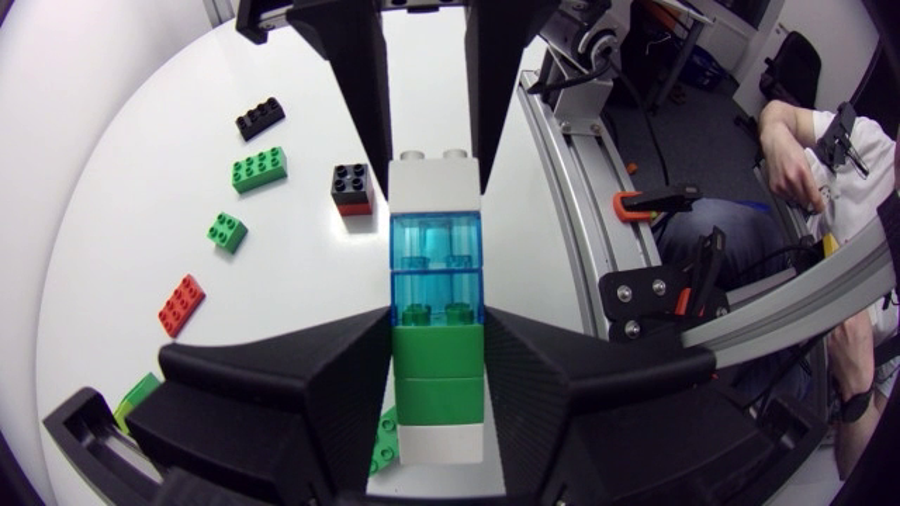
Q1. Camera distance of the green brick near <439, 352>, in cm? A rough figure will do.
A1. About 10cm.

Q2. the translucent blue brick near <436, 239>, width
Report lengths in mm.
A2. Around 19mm across.

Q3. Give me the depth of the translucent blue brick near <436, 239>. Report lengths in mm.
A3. Estimated at 109mm.

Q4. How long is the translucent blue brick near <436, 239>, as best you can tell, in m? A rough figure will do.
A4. I'd guess 0.03m.

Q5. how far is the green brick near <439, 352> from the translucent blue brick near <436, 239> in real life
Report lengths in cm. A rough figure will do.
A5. 4cm

